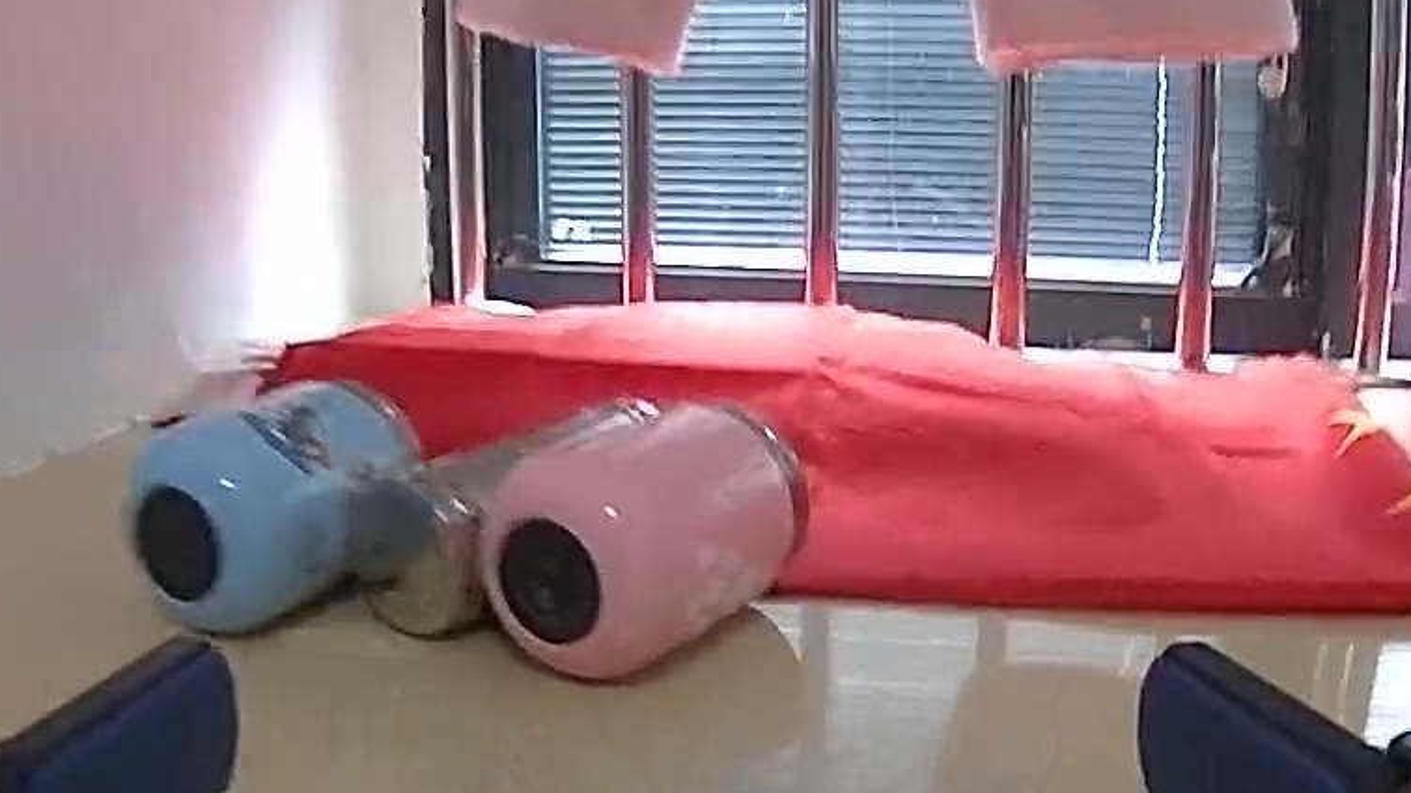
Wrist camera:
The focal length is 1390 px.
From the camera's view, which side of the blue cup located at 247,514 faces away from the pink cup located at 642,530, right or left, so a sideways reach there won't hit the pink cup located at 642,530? Left.
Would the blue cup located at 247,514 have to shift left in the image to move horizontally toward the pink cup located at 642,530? No.
